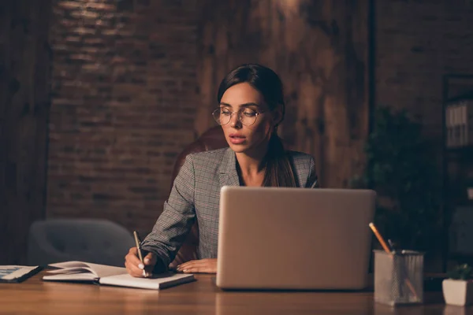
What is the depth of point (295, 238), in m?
1.426
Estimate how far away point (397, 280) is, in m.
1.382
